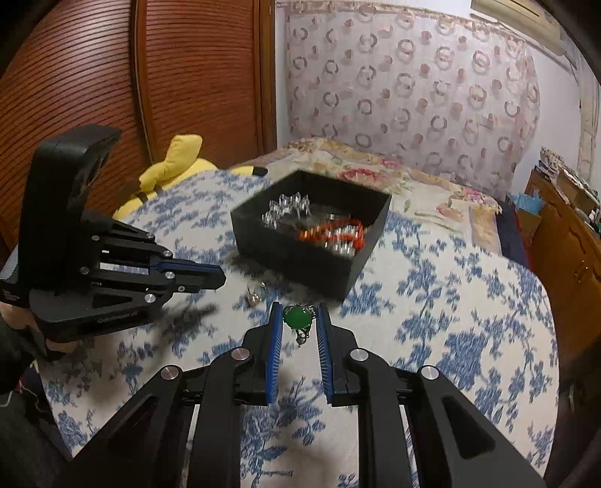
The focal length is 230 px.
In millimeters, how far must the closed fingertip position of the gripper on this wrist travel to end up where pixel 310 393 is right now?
68

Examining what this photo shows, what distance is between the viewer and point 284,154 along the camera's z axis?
3.984 ft

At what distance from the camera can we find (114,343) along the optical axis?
16.2 centimetres

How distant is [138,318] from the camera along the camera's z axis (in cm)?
10.6

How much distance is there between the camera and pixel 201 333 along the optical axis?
0.181 meters

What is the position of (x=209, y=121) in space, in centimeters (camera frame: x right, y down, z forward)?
(-42.3, -62.6, 90.9)

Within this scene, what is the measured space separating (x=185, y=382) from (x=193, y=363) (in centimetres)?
11.6

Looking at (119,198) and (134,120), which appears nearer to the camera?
(119,198)

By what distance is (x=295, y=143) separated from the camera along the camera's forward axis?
131.3 cm

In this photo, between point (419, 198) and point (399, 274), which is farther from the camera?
point (419, 198)

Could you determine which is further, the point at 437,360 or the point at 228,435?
the point at 437,360

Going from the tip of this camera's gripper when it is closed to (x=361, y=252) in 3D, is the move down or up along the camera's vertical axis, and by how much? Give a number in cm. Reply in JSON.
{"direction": "up", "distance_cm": 3.7}

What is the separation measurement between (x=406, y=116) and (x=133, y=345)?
6.941 ft

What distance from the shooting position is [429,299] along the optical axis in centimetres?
20.4

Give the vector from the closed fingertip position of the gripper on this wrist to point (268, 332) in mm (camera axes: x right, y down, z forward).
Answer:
(-14, -2, -34)

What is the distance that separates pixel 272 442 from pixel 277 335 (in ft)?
0.316

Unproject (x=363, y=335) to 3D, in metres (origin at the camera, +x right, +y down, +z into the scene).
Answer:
(0.054, 0.069, 0.181)

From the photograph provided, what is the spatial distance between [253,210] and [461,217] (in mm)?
976

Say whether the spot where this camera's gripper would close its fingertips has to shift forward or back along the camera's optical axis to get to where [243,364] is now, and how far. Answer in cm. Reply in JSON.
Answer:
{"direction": "back", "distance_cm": 5.7}

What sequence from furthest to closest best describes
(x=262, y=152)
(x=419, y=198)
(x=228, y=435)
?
1. (x=262, y=152)
2. (x=419, y=198)
3. (x=228, y=435)

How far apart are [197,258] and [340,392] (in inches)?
9.21

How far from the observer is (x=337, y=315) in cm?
19.7

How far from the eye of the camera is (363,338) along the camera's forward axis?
0.178m

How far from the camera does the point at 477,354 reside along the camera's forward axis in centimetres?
15.2

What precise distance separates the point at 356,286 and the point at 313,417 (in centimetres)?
12.9

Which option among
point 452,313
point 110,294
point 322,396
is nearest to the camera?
point 110,294

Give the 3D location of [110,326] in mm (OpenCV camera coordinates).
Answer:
(-98, 38, 86)
